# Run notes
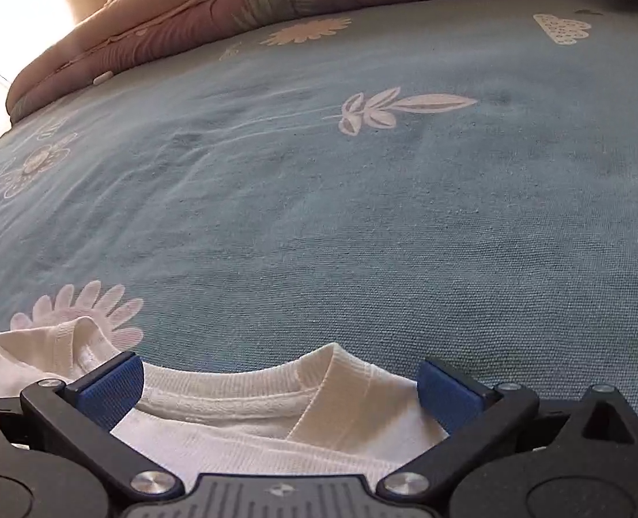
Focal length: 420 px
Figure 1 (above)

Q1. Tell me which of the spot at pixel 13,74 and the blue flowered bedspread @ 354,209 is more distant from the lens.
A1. The spot at pixel 13,74 is further.

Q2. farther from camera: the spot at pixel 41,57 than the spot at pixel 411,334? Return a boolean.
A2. True

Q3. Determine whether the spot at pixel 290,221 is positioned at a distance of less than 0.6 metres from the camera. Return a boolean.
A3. True

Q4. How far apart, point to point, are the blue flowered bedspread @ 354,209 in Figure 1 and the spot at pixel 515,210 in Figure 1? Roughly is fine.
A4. approx 0.09 metres

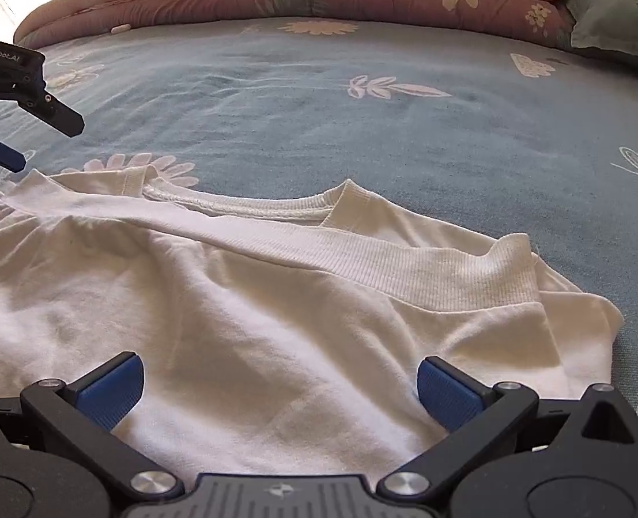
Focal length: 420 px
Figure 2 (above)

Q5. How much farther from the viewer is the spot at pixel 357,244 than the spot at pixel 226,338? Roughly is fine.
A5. About 0.06 metres further away.

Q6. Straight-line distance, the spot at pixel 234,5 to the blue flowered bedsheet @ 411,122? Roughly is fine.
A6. Close to 0.74 metres.

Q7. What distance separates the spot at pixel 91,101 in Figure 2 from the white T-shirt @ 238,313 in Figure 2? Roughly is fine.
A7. I get 0.46 metres.

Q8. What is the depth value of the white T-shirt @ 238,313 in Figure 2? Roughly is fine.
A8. 0.16 metres or so.

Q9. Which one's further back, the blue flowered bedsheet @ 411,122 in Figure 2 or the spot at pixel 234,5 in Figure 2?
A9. the spot at pixel 234,5 in Figure 2

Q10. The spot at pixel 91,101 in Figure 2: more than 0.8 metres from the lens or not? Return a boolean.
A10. False

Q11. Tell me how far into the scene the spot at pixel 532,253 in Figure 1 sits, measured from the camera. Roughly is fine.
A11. Approximately 0.18 metres.

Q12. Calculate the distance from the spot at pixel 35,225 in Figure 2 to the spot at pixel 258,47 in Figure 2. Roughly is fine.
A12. Close to 0.50 metres.

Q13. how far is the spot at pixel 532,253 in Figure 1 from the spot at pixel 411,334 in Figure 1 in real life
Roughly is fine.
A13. 0.07 metres

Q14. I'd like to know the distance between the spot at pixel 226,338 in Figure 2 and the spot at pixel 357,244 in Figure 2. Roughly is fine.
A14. My estimate is 0.09 metres.

